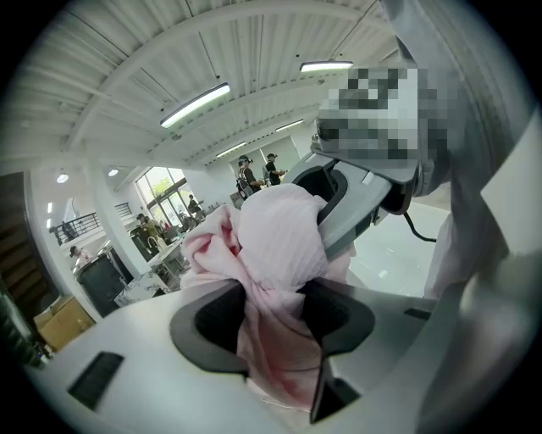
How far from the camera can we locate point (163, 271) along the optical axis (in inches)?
70.84

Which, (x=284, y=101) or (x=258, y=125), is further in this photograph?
(x=258, y=125)

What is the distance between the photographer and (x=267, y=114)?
3.43 meters

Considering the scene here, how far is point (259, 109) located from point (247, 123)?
0.68 m

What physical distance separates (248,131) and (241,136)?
29.2 cm

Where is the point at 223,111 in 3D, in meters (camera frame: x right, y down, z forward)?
(-0.991, -2.208, 2.146)

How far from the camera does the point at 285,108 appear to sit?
11.326 feet

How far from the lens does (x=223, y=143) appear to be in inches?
154.39

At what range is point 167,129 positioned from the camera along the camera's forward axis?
184.2cm

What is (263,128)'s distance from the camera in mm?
3902

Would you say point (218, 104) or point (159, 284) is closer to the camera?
point (159, 284)

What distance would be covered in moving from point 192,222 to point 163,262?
1408 millimetres

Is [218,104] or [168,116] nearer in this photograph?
[168,116]

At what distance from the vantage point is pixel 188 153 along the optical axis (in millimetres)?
3396

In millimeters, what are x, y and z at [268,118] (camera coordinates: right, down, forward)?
(-87, -3362, 3736)

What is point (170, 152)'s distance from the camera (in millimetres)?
2707

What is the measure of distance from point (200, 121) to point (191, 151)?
164.4cm

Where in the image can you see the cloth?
(284, 247)
